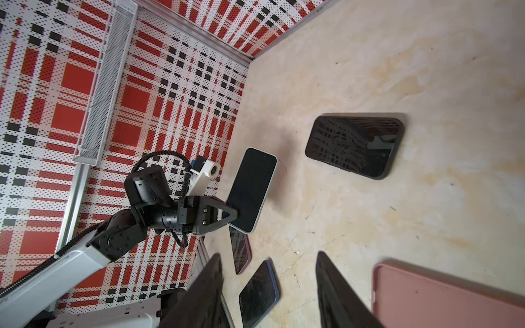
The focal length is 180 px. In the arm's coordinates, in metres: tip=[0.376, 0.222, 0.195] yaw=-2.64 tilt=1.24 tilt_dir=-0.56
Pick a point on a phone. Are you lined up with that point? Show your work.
Phone: at (256, 172)
Spot straight below the gripper: (409, 265)
Gap right in the image ≈ -0.187 m
Gap up in the image ≈ 0.152 m
Image right, in the arm's axes = (cos(yaw), sin(yaw)) = (cos(-2.64), sin(-2.64)) = (-0.877, -0.481)
Image up, in the arm's axes = (-sin(yaw), cos(yaw)) = (0.481, -0.877)
Move = gap right * image right + gap up * image up = -0.187 * (-0.877, -0.481) + 0.152 * (0.481, -0.877) = (0.237, -0.043) m
New position = tip + move = (0.376, 0.222) + (0.237, -0.043) = (0.613, 0.179) m
Length of the move = sqrt(0.237^2 + (-0.043)^2) = 0.241 m
Lined up (within 0.02 m)? 0.241 >= 0.02, so no
